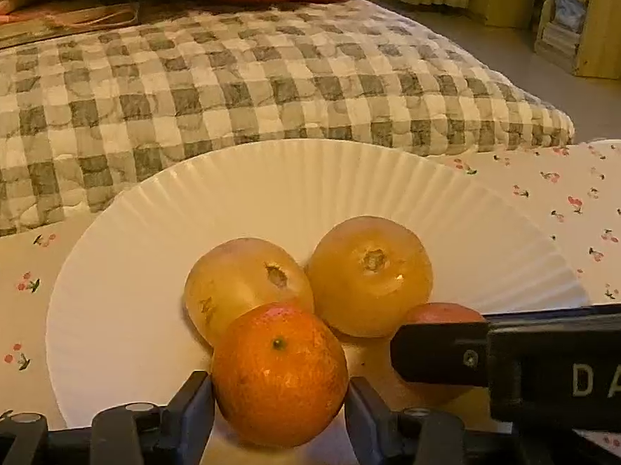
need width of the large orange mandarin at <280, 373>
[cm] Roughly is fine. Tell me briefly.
Close to 4 cm.
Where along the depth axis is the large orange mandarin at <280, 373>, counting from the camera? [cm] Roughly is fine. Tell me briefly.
The large orange mandarin at <280, 373> sits about 13 cm away.
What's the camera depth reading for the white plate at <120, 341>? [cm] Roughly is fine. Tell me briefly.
Approximately 18 cm.
